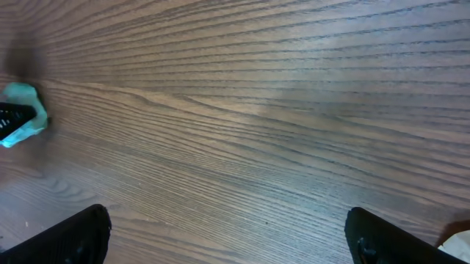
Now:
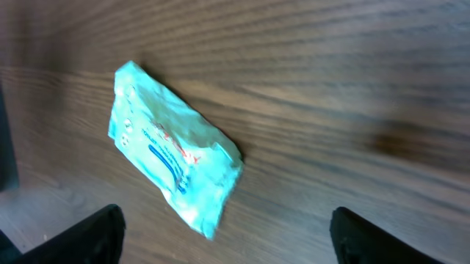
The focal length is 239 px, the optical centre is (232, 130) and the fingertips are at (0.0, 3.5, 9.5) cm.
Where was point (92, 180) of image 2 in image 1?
[75, 167]
